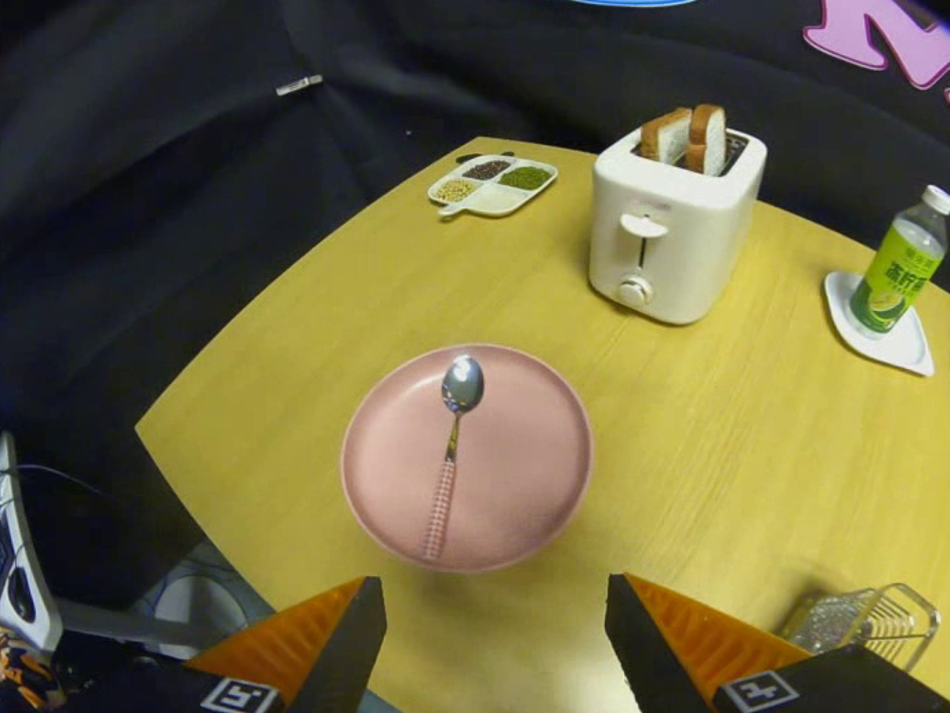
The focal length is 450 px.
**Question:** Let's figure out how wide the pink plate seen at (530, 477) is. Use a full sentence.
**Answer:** The real width of the pink plate seen at (530, 477) is roughly 205 mm.

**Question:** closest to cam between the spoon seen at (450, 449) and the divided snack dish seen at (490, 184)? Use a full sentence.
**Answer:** Between the divided snack dish seen at (490, 184) and the spoon seen at (450, 449), the nearer to the camera turns out to be the spoon.

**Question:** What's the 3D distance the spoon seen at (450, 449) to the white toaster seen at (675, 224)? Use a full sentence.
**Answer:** The real-world distance between the spoon seen at (450, 449) and the white toaster seen at (675, 224) is approximately 273 mm.

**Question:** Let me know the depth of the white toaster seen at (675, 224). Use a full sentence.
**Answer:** The white toaster seen at (675, 224) sits 302 mm from the camera.

